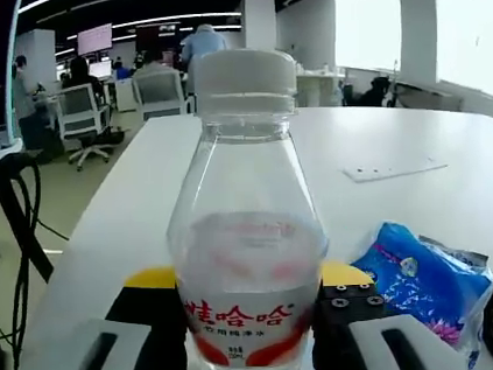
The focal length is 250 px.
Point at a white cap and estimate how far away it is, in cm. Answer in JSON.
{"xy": [236, 81], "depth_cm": 6.2}
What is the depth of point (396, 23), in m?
2.444
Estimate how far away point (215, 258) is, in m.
0.064
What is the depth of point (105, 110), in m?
2.472
